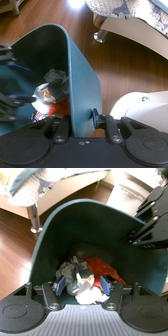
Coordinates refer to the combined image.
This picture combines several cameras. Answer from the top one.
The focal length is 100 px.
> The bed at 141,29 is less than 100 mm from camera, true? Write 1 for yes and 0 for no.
0
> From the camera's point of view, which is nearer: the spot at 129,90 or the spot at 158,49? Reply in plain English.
The spot at 158,49 is nearer the lens.
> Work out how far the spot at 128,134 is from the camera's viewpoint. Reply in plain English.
The camera is 62 mm from the spot at 128,134.
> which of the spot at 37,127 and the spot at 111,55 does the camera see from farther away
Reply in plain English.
The spot at 111,55.
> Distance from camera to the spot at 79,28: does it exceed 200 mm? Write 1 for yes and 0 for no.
1
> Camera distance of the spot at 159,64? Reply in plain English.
Estimated at 628 mm.
